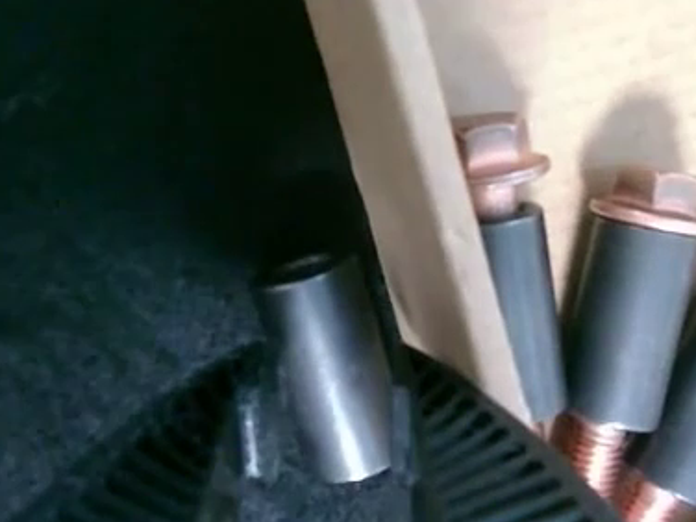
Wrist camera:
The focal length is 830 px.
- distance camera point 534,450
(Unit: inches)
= 4.1
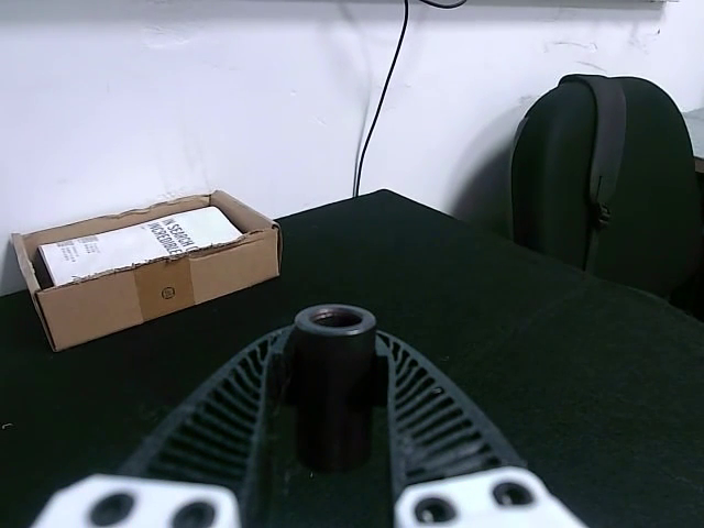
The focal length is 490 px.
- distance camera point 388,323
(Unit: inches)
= 15.6
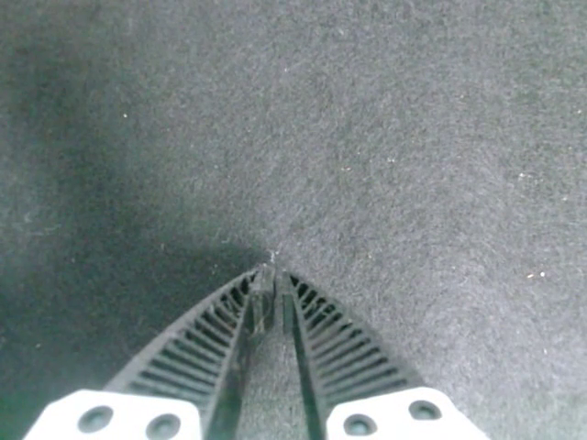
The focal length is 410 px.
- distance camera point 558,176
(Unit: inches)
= 5.6
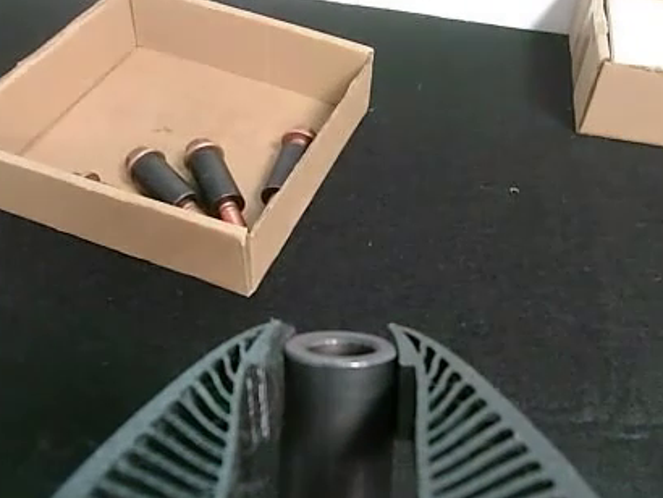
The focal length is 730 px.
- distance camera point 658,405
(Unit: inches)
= 11.9
